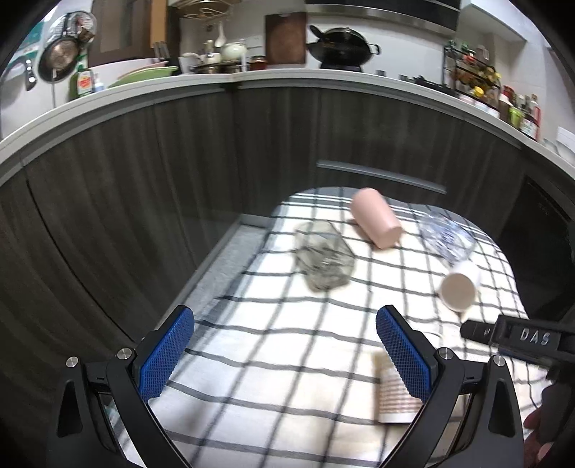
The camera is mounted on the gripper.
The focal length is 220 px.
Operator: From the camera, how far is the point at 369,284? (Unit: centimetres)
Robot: about 31.9cm
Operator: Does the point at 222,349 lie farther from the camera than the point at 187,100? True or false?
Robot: false
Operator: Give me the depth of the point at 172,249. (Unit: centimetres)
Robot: about 69.7cm
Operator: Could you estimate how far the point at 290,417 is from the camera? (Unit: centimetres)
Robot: about 17.6cm
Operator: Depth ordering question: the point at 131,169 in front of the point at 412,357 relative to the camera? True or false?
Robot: false
